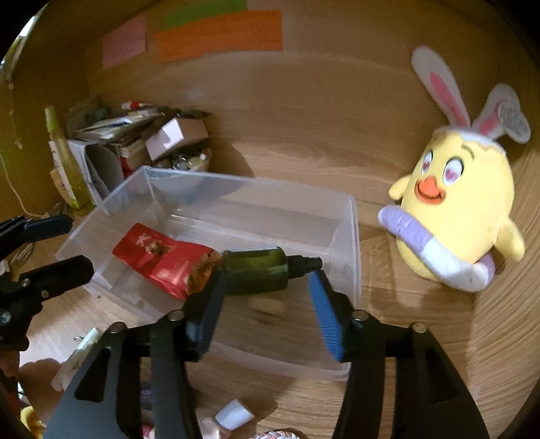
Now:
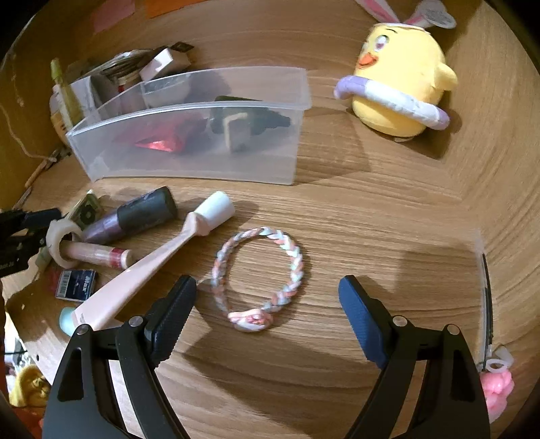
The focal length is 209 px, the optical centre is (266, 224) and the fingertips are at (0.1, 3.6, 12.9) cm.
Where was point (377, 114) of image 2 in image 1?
[424, 268]
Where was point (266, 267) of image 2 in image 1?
out of view
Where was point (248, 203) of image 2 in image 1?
[269, 400]
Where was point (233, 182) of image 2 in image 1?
[253, 369]
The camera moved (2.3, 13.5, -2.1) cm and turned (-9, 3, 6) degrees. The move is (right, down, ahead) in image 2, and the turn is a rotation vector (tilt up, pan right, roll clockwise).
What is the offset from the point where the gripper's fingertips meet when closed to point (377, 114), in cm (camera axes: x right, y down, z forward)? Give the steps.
Same point in image 1: (424, 268)
Lens distortion: too large to triangulate
Depth ≈ 20.1 cm
Right of the camera ≈ 13.5 cm
Down from the camera ≈ -13.3 cm
Offset = (right, down, depth) − fingertips = (13.5, -13.3, 20.1) − (0.1, 3.6, 12.9) = (13.4, -16.9, 7.2) cm
If I closed now, would that point be between the fingertips? no
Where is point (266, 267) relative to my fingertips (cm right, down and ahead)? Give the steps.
Same point in image 1: out of view, so can't triangulate
Depth ≈ 13.0 cm
Right of the camera = (x − centre x) × depth ÷ focal length = (266 − 266) × 13.0 ÷ 209 = 0.0 cm
Down from the camera = (y − centre y) × depth ÷ focal length = (267 − 224) × 13.0 ÷ 209 = 2.7 cm
Offset = (right, down, depth) − fingertips = (0.0, 2.7, 13.0) − (0.1, 3.6, 12.9) = (-0.1, -0.9, 0.1) cm
If I closed now, would that point be between the fingertips? yes
